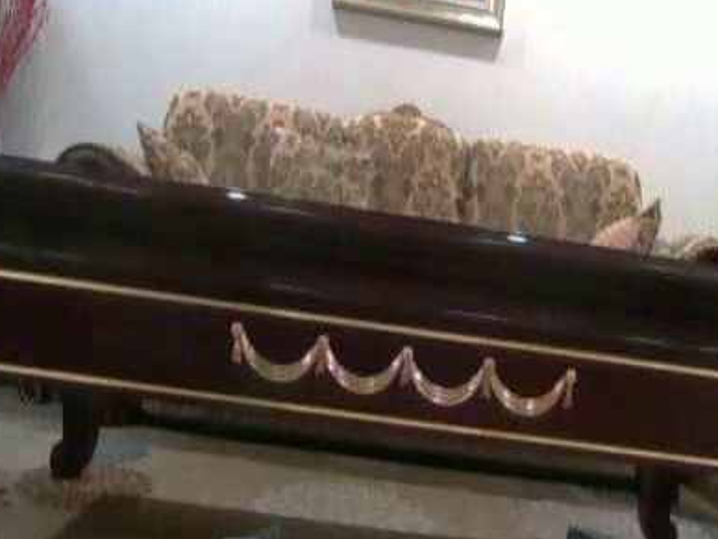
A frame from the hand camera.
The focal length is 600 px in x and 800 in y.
Question: Camera-to-table seen at 389,325 range? Answer in a sentence.
Answer: The distance from the camera to the table seen at 389,325 is 78.0 cm.

Question: I'd like the distance from the camera to point 332,404. Answer in a sentence.
Answer: Looking through the camera, point 332,404 is about 78.0 cm away.

Question: dist the table seen at 389,325 to point 265,343? Answer in a sentence.
Answer: Measured point to point, the table seen at 389,325 and point 265,343 are 16.2 cm apart.

Question: Is the separation between point 543,280 and the camera under 200 cm?
Answer: yes

